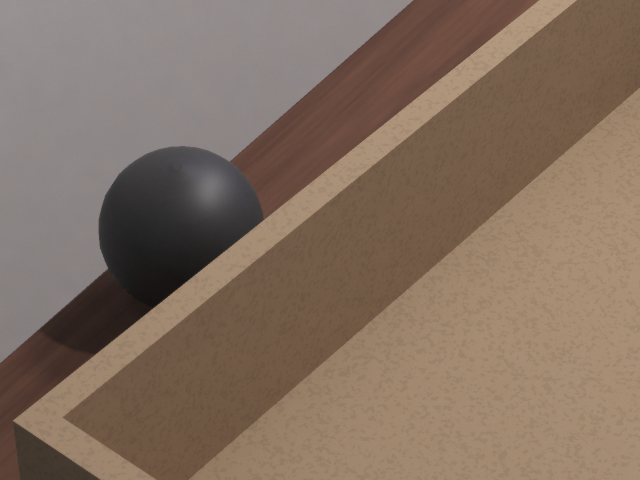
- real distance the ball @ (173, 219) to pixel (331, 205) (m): 0.059
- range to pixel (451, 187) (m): 0.822
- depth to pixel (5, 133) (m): 1.293
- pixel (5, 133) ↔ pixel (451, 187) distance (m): 0.520
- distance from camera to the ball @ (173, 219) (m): 0.788
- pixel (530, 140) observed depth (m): 0.855
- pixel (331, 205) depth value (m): 0.760
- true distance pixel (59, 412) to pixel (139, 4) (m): 0.686
